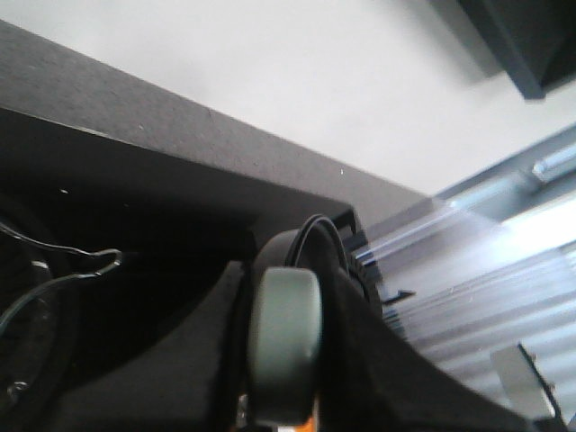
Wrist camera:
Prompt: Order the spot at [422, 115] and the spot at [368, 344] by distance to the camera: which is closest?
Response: the spot at [368, 344]

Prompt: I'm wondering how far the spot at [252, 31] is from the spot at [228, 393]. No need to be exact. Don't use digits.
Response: forty-six centimetres

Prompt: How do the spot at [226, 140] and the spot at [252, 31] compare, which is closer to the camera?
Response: the spot at [252, 31]

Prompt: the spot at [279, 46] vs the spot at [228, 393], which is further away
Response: the spot at [279, 46]

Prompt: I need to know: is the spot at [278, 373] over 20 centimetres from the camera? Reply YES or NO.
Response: NO

